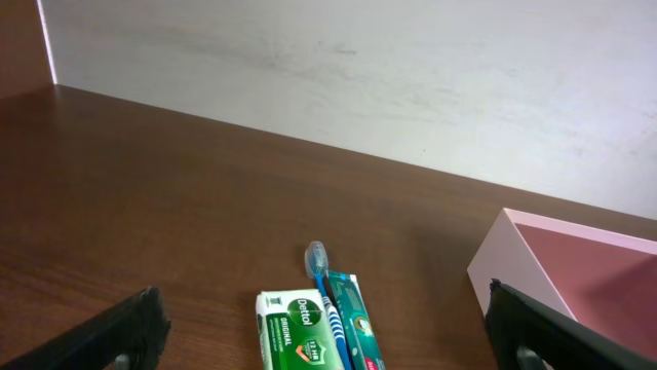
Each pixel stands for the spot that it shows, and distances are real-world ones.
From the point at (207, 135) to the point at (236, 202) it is 20.1 centimeters.
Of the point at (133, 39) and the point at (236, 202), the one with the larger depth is the point at (133, 39).
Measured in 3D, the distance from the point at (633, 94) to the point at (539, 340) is 67.1 centimeters.
